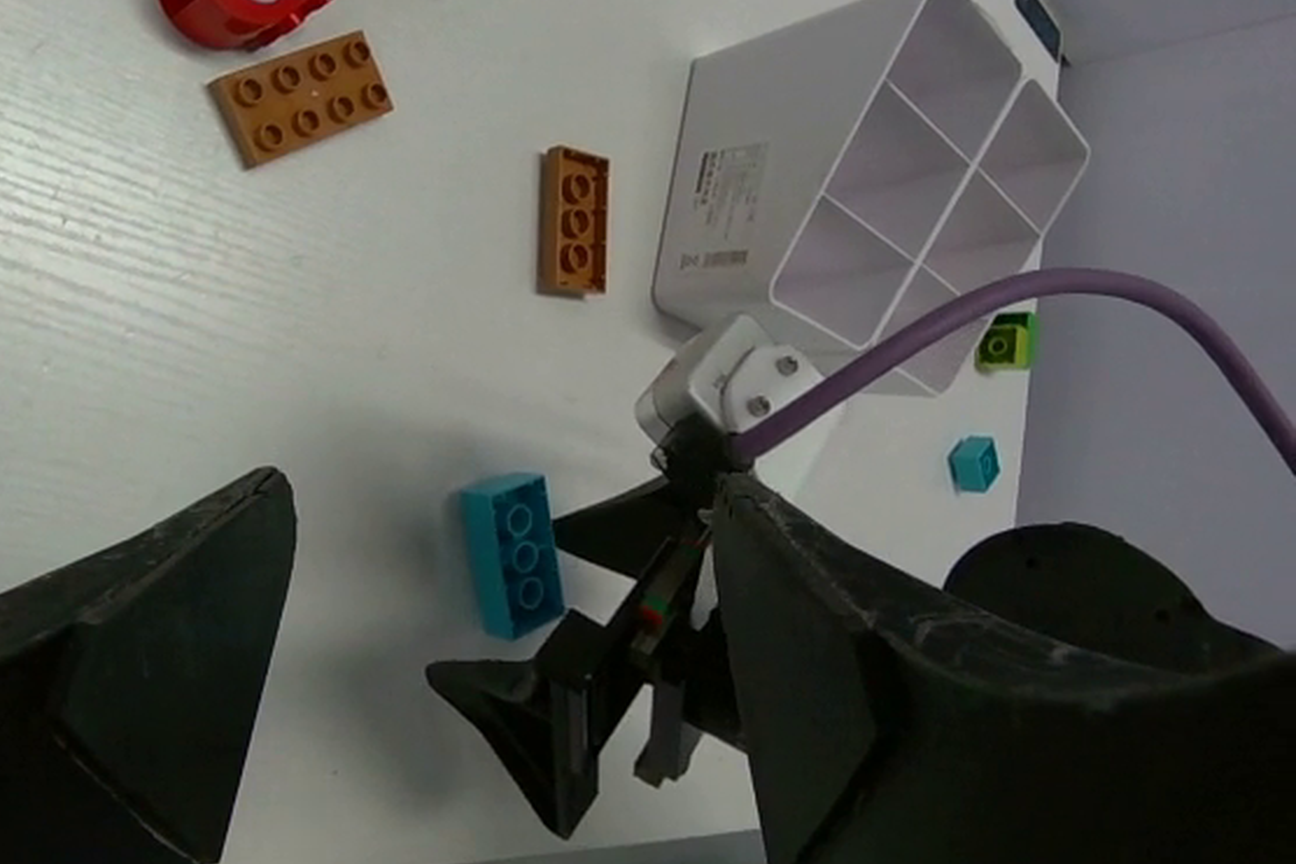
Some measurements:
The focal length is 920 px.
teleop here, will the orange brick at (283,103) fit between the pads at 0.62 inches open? No
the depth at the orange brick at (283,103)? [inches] 12.7
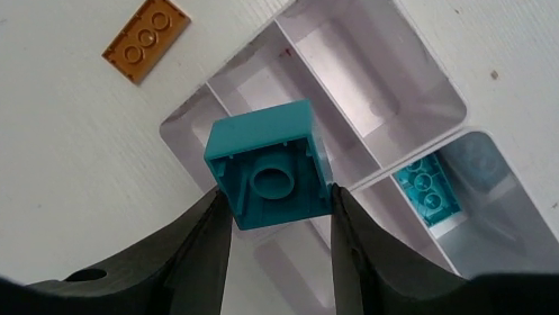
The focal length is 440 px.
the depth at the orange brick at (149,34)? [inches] 12.8
